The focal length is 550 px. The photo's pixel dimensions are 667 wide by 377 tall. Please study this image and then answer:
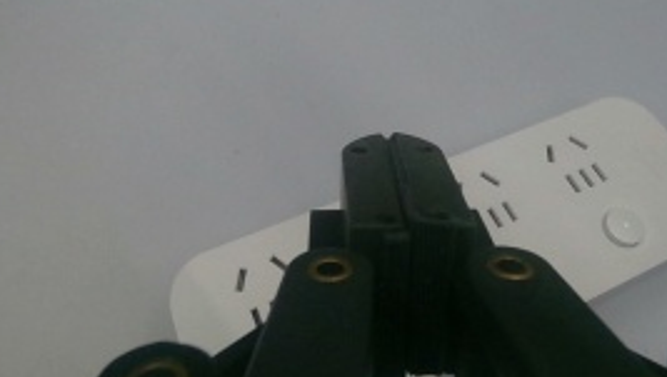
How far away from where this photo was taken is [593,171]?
208 mm

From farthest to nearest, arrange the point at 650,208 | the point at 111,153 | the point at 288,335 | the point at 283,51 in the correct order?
the point at 283,51 → the point at 111,153 → the point at 650,208 → the point at 288,335

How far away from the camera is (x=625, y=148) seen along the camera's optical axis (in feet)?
0.702

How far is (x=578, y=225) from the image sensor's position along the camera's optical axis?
19.8 centimetres

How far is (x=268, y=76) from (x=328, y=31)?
4.2 centimetres

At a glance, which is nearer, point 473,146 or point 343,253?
point 343,253

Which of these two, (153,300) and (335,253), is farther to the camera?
(153,300)

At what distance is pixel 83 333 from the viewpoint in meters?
0.201

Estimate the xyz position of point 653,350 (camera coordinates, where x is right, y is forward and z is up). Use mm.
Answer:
(123, 214, -62)

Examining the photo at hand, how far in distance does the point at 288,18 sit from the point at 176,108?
3.01 inches

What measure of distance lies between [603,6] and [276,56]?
18.3cm

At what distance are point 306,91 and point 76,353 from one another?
14.3 centimetres

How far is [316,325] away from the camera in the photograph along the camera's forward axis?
62mm

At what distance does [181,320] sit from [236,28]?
0.155 meters

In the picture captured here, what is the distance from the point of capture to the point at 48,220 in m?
0.218

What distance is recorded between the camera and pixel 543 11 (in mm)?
288

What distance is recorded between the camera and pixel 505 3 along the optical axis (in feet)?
0.949

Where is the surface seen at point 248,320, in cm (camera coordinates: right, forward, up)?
(-2.7, 17.5, -4.2)

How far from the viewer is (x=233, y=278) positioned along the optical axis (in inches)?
7.13

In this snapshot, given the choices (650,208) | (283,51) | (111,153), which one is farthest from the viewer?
(283,51)

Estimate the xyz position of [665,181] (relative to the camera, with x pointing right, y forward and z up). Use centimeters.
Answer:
(12.8, 20.9, 0.3)

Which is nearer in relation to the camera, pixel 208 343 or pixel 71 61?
pixel 208 343

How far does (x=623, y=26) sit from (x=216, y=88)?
0.715 feet
